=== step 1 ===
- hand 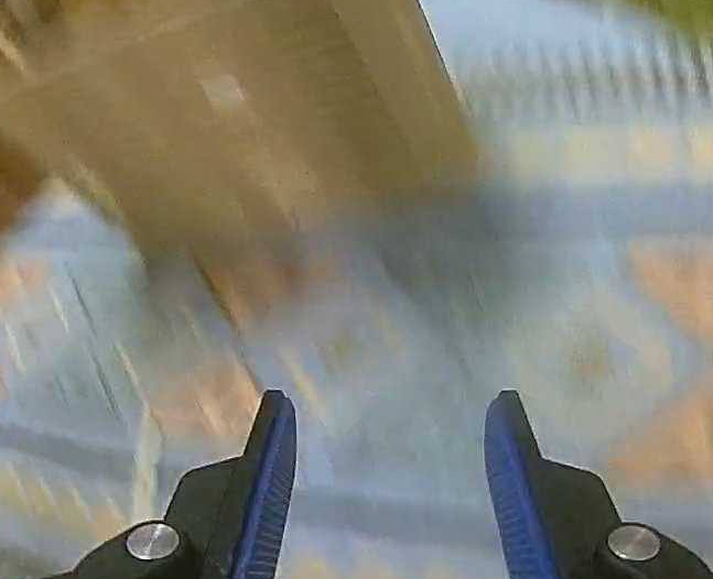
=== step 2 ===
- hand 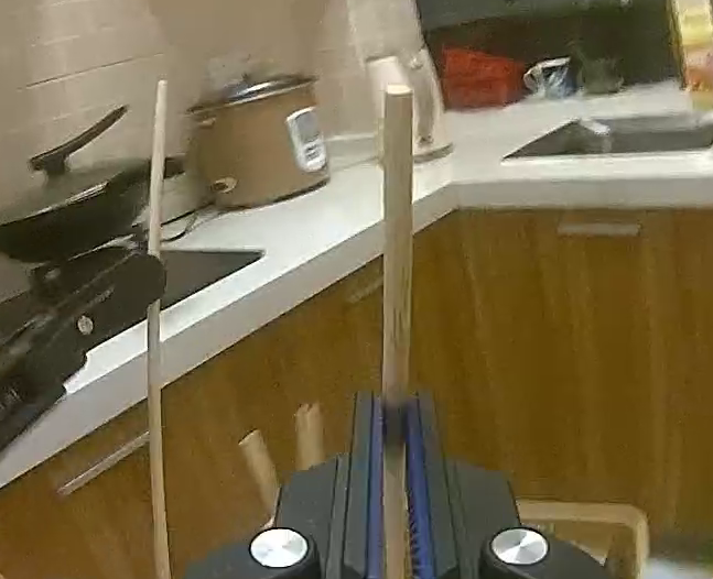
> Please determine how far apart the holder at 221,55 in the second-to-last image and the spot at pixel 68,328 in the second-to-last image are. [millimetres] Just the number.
209
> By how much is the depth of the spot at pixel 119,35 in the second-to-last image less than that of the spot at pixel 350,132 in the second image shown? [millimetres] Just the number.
1498
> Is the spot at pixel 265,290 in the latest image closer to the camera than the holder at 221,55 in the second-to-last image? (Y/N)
N
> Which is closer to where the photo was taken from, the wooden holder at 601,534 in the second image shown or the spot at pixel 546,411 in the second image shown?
wooden holder at 601,534 in the second image shown
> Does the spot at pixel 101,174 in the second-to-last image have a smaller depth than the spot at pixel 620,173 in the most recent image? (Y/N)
Y
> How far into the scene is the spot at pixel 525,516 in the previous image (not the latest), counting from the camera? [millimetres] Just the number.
90
